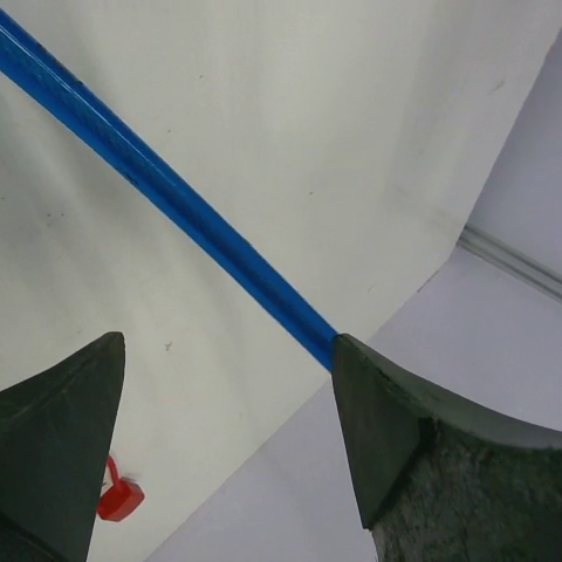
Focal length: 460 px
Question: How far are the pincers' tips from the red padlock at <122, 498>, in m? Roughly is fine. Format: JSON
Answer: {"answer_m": 0.30}

